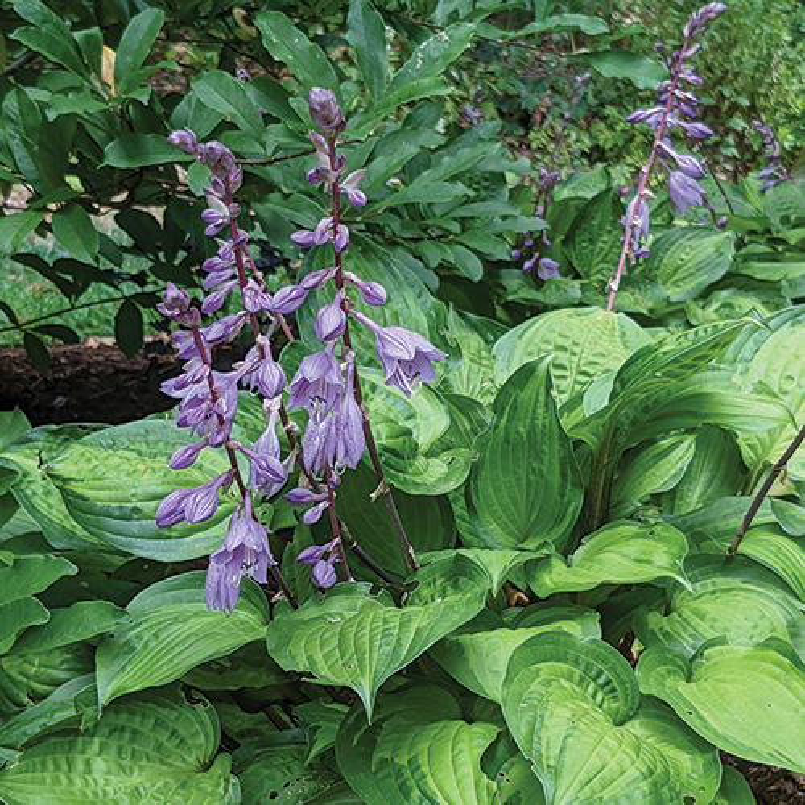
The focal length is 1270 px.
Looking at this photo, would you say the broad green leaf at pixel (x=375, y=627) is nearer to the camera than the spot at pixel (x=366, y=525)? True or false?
true
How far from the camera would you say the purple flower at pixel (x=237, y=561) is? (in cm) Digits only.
55.3
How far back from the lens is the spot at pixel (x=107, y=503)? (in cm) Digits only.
64.9
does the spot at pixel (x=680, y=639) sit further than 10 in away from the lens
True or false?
true
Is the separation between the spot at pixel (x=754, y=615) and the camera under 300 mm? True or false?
false
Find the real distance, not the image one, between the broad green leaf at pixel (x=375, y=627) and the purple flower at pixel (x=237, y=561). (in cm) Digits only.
7.4
